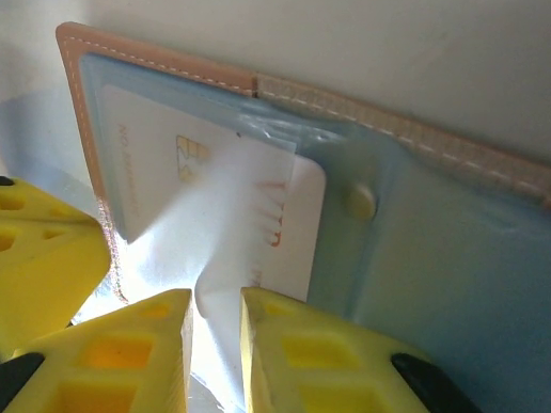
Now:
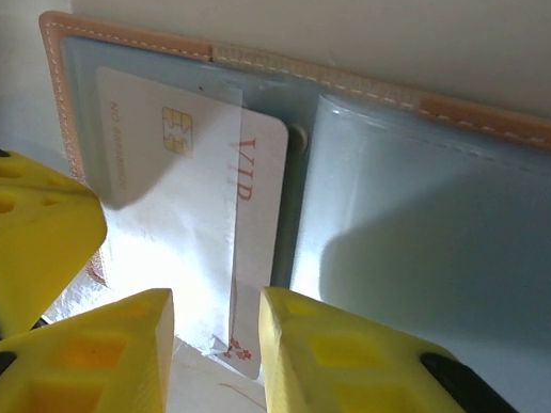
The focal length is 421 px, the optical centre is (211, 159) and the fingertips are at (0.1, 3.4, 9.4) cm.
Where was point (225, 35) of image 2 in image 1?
[276, 67]
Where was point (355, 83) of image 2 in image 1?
[450, 147]
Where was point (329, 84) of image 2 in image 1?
[411, 143]
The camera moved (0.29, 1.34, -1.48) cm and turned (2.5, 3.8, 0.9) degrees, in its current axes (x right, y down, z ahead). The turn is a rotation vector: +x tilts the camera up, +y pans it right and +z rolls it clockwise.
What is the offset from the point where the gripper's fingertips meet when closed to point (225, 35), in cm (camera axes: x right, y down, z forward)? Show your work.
In image 1: (276, 67)
Lens distortion: small
With the camera's turn undone = (276, 67) rotated by (-2.5, -3.8, -0.9) degrees = (246, 86)
Shift in y = 86 - 35 = 51 px
Pixels from centre = 86 - 159 = -73 px
Depth = (focal length × move down - pixels from centre × move ahead) / shift = (421 × 1.34 - (-73) × (-1.48)) / 51 = (564.14 - 108.04) / 51 = 456.1 / 51 = 8.9 cm
Right of the camera = (x - centre x) × depth / focal length = (225 - 211) × 8.9 / 421 = 0.3 cm
Down from the camera = (y - centre y) × depth / focal length = (35 - 159) × 8.9 / 421 = -2.6 cm
Offset = (right, down, depth) - fingertips = (0.3, -2.6, 8.9) - (0.1, 3.4, 9.4) = (0.2, -6.0, -0.5) cm
Is that point where the fingertips would close? no
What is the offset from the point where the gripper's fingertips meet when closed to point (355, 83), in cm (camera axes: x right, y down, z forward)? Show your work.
In image 1: (450, 147)
Lens distortion: small
With the camera's turn undone = (450, 147) rotated by (-2.5, -3.8, -0.9) degrees = (414, 162)
Shift in y = 162 - 83 = 79 px
Pixels from centre = 162 - 159 = 3 px
Depth = (focal length × move down - pixels from centre × move ahead) / shift = (421 × 1.34 - 3 × (-1.48)) / 79 = (564.14 - (-4.44)) / 79 = 568.58 / 79 = 7.2 cm
Right of the camera = (x - centre x) × depth / focal length = (355 - 211) × 7.2 / 421 = 2.5 cm
Down from the camera = (y - centre y) × depth / focal length = (83 - 159) × 7.2 / 421 = -1.3 cm
Offset = (right, down, depth) - fingertips = (2.5, -1.3, 7.2) - (0.1, 3.4, 9.4) = (2.4, -4.7, -2.2) cm
Is that point where the fingertips would close? no
